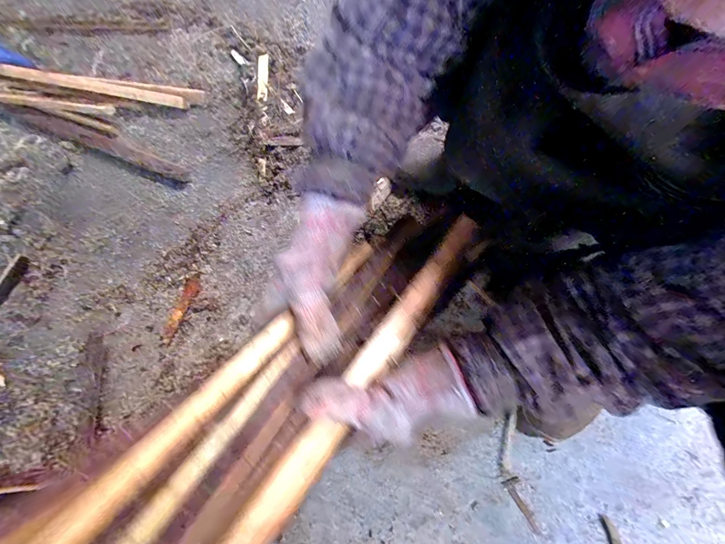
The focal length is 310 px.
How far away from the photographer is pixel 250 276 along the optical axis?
45.7 centimetres

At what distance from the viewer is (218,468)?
0.198 meters

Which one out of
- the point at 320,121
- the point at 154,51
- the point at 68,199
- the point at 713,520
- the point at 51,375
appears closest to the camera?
the point at 320,121

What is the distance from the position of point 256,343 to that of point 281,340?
1.9 cm

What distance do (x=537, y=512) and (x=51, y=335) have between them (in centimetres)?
67.5

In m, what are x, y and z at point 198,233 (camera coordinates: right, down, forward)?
(-0.248, -0.058, 0.477)

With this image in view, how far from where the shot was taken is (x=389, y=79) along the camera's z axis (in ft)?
0.795

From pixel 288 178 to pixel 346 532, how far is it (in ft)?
1.555

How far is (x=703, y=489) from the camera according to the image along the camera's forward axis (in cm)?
37.0

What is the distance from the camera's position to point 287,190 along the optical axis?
49.1 centimetres

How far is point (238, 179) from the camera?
506 millimetres

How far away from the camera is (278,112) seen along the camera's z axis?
1.706ft

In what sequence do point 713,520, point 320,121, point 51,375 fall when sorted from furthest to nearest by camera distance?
point 51,375 → point 713,520 → point 320,121

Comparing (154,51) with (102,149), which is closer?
(102,149)

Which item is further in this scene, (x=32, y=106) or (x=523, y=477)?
(x=32, y=106)

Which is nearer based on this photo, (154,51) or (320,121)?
(320,121)

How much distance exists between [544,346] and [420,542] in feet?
0.955

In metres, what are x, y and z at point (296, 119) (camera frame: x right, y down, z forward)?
(-0.108, -0.251, 0.517)

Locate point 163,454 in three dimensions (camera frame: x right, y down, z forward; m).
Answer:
(-0.128, 0.117, 0.202)

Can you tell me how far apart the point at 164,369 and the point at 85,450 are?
12.6 centimetres

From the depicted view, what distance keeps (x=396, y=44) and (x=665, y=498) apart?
1.841 feet

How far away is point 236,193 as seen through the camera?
497 mm

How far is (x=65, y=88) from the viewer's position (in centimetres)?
53.6
